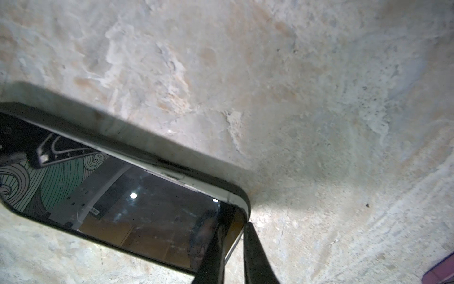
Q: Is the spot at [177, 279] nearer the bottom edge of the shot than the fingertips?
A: yes
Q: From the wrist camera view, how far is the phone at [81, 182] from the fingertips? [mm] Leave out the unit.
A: 94
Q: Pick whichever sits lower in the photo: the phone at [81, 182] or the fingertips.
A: the fingertips
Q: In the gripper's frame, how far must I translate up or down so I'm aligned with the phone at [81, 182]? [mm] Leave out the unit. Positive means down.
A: -23
